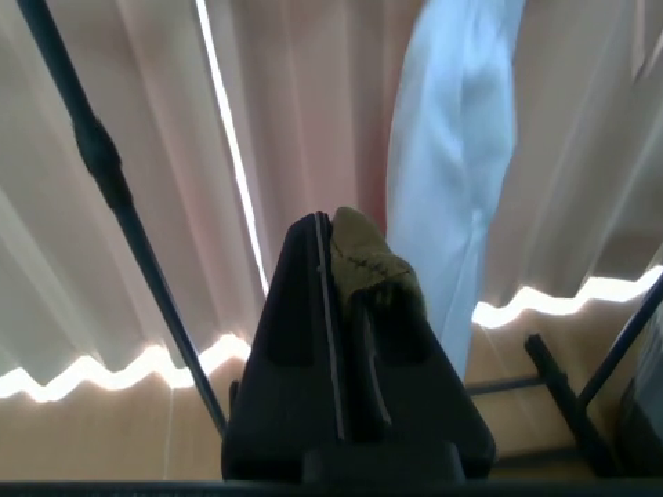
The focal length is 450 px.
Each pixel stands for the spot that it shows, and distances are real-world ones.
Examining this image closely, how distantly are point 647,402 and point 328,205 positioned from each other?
26.75 inches

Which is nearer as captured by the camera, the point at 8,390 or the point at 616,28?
the point at 616,28

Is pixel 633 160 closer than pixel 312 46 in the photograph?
No

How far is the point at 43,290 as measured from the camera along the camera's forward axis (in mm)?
809

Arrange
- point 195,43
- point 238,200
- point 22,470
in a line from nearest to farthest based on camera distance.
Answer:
1. point 195,43
2. point 238,200
3. point 22,470

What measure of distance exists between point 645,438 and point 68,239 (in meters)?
1.107

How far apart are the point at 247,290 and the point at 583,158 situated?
64.3 cm

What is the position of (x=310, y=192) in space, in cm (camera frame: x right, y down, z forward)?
(-3.7, -9.5, 75.1)

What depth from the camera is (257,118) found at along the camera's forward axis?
63.7 centimetres

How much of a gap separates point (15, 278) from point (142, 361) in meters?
0.382

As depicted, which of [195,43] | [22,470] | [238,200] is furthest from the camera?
[22,470]

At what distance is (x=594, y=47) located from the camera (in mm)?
649

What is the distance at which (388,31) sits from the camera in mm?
597

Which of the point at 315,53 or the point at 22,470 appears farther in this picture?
the point at 22,470

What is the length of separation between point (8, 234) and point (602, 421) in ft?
3.944

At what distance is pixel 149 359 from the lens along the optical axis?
1071 millimetres

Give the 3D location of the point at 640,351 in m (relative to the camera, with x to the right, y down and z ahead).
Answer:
(0.593, 0.199, 0.898)

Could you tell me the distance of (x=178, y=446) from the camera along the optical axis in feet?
3.179

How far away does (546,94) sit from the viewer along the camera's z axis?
0.696 m

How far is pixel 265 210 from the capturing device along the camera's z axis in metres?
0.754

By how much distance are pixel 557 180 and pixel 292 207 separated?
46.9 cm

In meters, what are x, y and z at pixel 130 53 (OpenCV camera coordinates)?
(-0.258, -0.251, 0.549)

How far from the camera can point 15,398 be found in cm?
105.3
